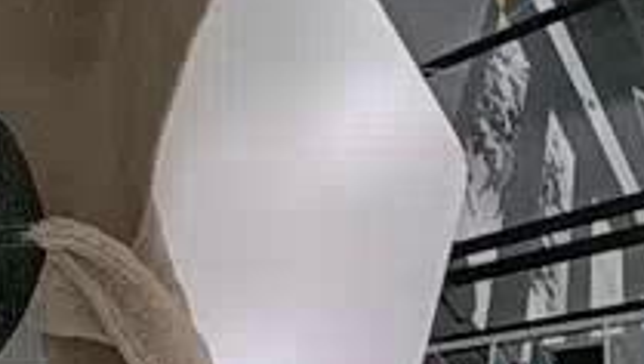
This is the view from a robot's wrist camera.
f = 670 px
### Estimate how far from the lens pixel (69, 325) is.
Looks like 25.3 cm.

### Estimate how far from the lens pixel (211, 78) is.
Looks like 42.2 cm.

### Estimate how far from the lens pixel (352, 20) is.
Looks like 59.8 cm.

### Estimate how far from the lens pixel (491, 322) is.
Looks like 258.4 cm.

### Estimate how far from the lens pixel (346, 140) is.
Looks like 52.9 cm.

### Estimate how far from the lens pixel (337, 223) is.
Looks like 48.4 cm.

